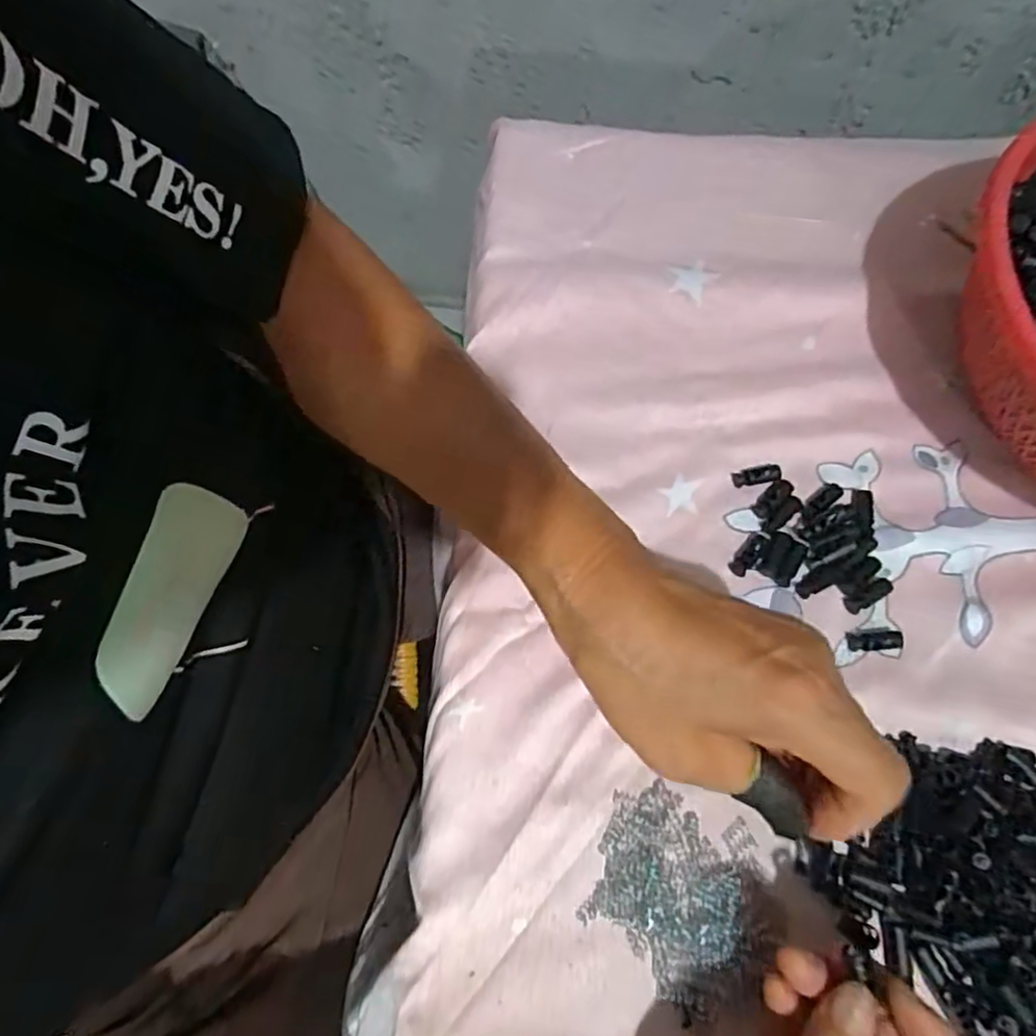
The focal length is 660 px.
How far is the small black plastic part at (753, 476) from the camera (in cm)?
35.5
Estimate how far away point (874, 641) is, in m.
0.324
